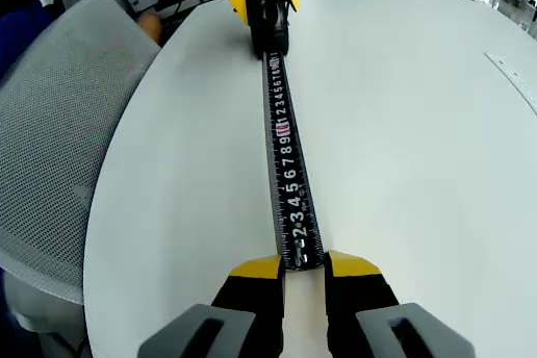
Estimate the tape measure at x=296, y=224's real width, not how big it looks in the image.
24 mm.
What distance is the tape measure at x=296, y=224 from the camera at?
121 mm.
